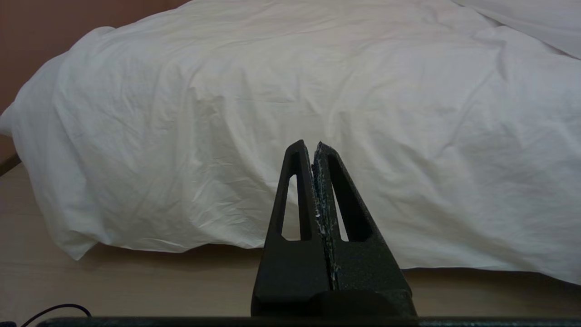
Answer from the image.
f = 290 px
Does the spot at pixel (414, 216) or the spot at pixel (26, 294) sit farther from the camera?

The spot at pixel (26, 294)

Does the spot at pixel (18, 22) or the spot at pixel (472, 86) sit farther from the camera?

The spot at pixel (18, 22)

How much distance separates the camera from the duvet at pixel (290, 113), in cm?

Approximately 56.5 centimetres

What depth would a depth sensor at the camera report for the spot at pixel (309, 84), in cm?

Approximately 57.1 centimetres

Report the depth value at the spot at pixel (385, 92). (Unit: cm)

Approximately 56.4 centimetres

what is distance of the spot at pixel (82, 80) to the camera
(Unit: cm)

Approximately 62.2 centimetres

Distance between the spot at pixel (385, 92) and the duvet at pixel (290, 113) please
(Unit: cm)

Approximately 18.5 centimetres

